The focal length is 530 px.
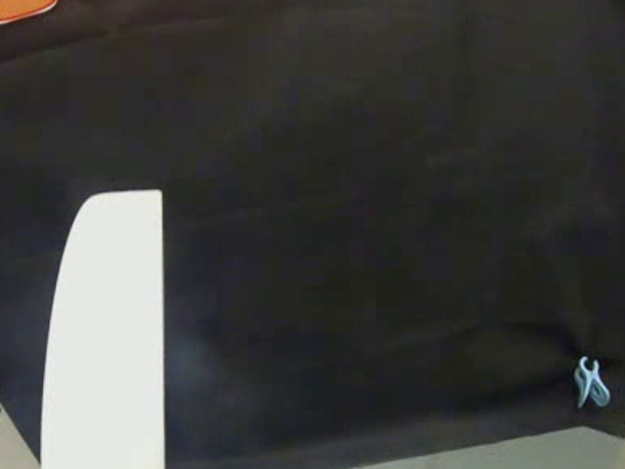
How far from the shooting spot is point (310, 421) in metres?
1.132

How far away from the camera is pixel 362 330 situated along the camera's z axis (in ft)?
3.526

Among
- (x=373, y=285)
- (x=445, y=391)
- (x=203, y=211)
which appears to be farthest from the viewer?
(x=445, y=391)

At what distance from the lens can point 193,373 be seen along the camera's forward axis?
101.8 cm

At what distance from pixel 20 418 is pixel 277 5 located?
110.7 cm

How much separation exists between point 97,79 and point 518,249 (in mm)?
894

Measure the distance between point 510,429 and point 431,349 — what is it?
0.374m

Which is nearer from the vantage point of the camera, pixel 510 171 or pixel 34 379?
pixel 34 379

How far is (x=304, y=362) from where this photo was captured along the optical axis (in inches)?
42.09

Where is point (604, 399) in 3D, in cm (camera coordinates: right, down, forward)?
(85.4, 42.1, 126.0)

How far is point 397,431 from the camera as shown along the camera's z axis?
3.873 feet

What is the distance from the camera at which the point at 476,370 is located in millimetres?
1184

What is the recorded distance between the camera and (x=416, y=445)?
3.834 feet

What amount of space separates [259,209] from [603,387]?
3.487ft

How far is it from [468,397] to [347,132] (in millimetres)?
761

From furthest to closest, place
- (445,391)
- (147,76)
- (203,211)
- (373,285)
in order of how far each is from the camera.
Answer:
(445,391)
(373,285)
(203,211)
(147,76)

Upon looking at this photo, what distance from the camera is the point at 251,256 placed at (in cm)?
96.3

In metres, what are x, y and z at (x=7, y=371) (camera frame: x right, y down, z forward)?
(-0.622, 0.300, 0.911)

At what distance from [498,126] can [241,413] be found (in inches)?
35.56

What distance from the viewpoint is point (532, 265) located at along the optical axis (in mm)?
1130

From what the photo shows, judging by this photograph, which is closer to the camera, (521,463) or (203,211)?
(203,211)

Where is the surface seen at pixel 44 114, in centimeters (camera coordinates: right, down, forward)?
(-41.6, -25.8, 78.9)

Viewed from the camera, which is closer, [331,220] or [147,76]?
[147,76]
